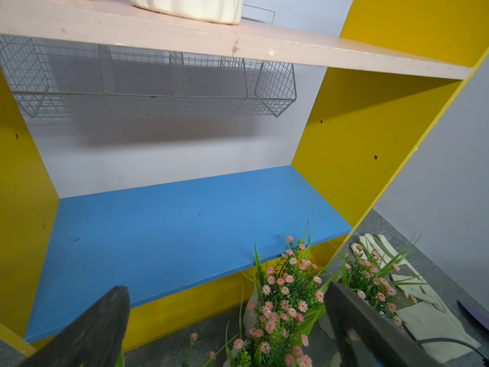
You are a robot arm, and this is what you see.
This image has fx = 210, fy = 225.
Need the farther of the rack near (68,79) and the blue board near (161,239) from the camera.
The rack, it's more distant.
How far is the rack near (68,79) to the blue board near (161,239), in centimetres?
The distance is about 35.6 cm.
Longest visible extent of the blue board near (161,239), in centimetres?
I'd say 48.4 cm.
